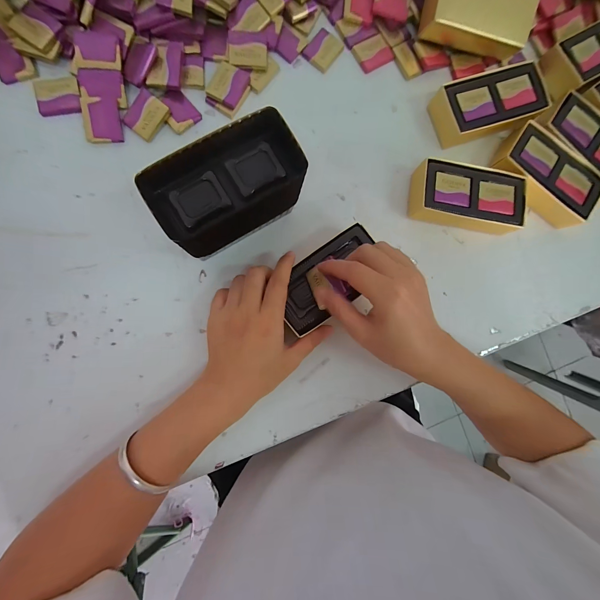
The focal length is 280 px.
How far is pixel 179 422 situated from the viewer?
23.1cm

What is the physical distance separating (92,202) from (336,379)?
0.984 feet

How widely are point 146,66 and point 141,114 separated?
0.148 ft

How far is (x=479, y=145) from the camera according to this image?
319 millimetres

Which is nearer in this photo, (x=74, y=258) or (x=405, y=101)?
(x=74, y=258)

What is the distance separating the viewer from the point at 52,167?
0.267 metres

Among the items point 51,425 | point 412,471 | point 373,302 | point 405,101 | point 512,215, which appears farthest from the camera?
point 405,101

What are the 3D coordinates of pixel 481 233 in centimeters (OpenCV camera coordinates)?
(20.4, -7.5, 31.4)

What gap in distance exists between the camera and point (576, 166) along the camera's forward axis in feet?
0.998

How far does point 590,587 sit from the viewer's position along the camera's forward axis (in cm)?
14.8

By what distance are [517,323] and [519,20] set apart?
1.098 ft

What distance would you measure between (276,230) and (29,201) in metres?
0.235

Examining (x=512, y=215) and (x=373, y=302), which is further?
(x=512, y=215)

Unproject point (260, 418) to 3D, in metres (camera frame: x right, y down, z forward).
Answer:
(-0.040, 0.118, 0.279)

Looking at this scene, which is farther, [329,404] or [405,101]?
[405,101]

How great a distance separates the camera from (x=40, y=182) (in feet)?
0.870

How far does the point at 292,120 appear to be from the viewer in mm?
298

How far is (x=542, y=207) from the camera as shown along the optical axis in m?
0.320

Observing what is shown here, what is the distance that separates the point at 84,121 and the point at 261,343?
0.275 m

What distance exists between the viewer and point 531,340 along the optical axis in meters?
1.172

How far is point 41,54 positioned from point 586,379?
1.592 m

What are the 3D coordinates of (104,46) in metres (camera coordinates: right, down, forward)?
(-0.186, -0.241, 0.266)

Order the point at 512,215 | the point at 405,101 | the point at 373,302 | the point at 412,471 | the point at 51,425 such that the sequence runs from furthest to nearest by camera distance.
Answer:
the point at 405,101
the point at 512,215
the point at 51,425
the point at 412,471
the point at 373,302
